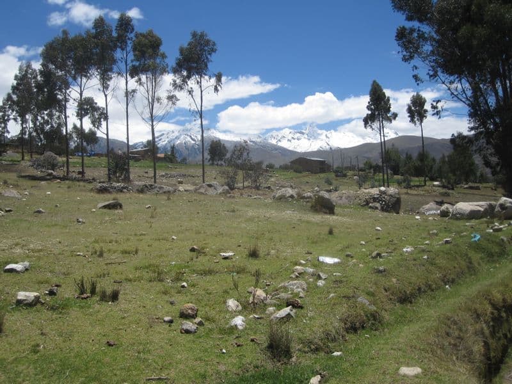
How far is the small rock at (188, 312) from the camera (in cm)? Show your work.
Endpoints: (179, 311), (198, 311)
Real span ≈ 33.9 cm
Span in the image = 198 − 179 = 19 px
Focal length ≈ 360 px
Depth = focal length × real span / span in the image = 360 × 33.9 / 19 = 642.3 cm
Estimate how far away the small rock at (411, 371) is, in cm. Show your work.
Endpoints: (398, 371), (422, 371)
Real span ≈ 35.0 cm
Span in the image = 422 − 398 = 24 px
Depth = focal length × real span / span in the image = 360 × 35.0 / 24 = 525.0 cm
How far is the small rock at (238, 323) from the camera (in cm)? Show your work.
Endpoints: (229, 323), (245, 323)
Real span ≈ 27.9 cm
Span in the image = 245 − 229 = 16 px
Depth = focal length × real span / span in the image = 360 × 27.9 / 16 = 627.8 cm
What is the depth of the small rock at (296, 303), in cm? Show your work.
Endpoints: (285, 303), (303, 306)
Real span ≈ 34.8 cm
Span in the image = √((303 − 285)² + (306 − 303)²) = 18 px
Depth = focal length × real span / span in the image = 360 × 34.8 / 18 = 696.0 cm
